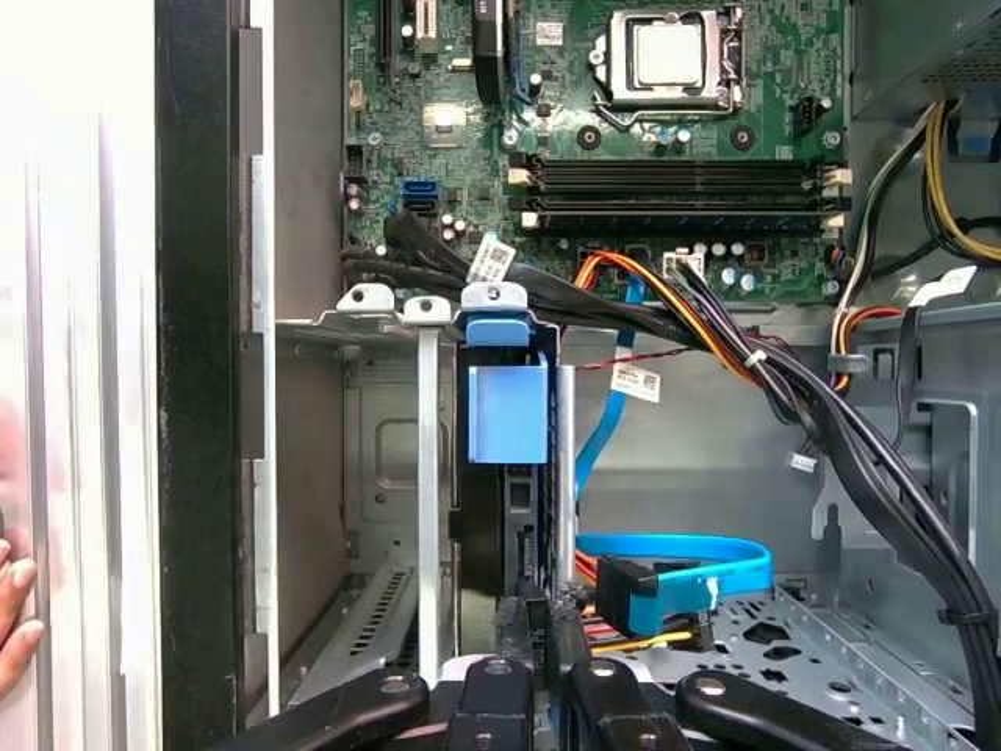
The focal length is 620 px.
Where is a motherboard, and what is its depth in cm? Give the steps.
Pixel: (665, 129)
Endpoints: (346, 151), (845, 151)
Size in pixels = 845 - 346 = 499 px
Physical size ≈ 24.2 cm
Distance from the camera = focal length · physical size / size in pixels = 620 · 24.2 / 499 = 30.1 cm
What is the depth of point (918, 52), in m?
0.259
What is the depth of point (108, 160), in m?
0.321
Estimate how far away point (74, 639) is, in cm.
32.8
